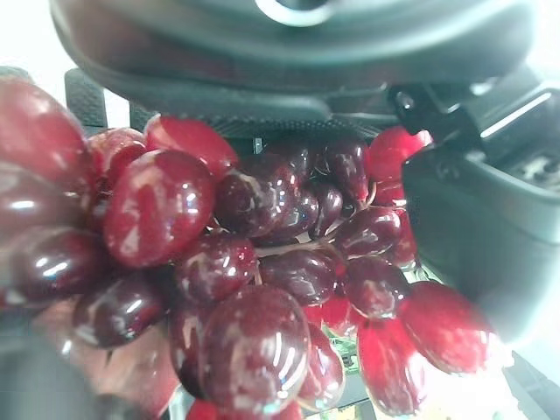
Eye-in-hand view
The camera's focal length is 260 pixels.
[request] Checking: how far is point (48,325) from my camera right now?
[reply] ~63 millimeters
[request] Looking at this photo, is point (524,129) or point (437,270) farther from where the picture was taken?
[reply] Point (437,270)
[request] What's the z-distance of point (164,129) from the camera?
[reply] ~69 millimeters
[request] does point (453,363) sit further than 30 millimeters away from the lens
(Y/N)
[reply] Y
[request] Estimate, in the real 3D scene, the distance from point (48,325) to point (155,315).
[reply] ~23 millimeters
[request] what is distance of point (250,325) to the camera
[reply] ~61 millimeters
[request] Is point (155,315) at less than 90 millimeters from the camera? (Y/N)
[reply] Y
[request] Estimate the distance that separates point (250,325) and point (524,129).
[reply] ~70 millimeters
